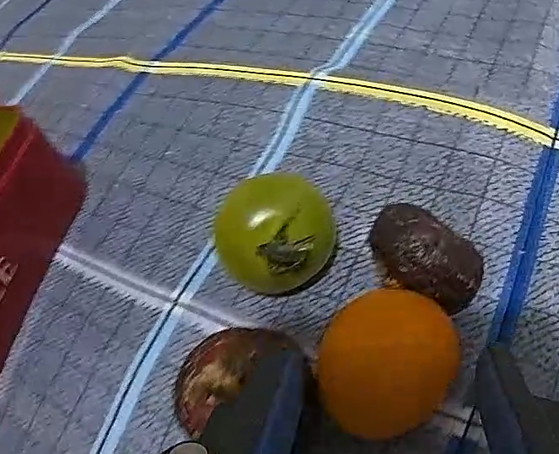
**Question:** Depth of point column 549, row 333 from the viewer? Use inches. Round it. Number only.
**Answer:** 5

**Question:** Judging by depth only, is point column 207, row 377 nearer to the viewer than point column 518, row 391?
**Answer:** No

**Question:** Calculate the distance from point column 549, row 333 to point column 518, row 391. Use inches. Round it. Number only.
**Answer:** 2

